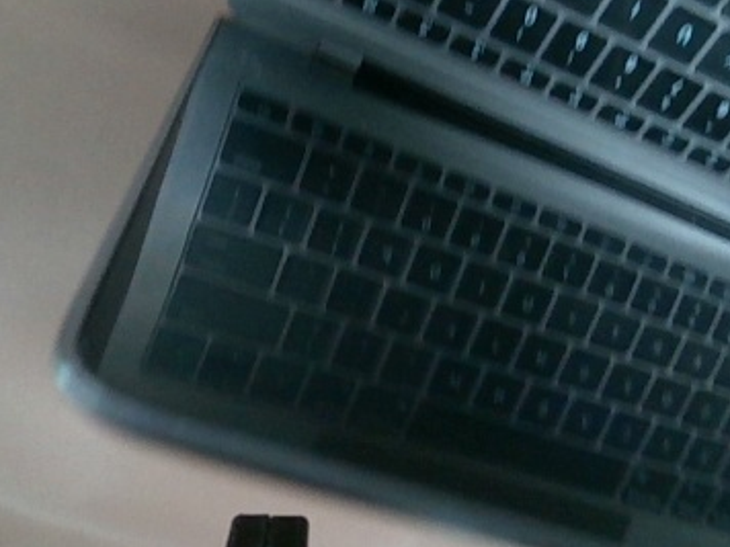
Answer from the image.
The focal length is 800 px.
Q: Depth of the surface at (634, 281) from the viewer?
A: That's 12.2 inches.
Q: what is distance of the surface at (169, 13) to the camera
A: The camera is 9.8 inches from the surface at (169, 13).
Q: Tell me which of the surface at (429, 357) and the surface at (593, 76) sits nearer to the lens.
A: the surface at (593, 76)
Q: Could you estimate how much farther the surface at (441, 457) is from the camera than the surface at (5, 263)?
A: 2.5 inches farther.
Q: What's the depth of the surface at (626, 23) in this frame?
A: That's 9.9 inches.
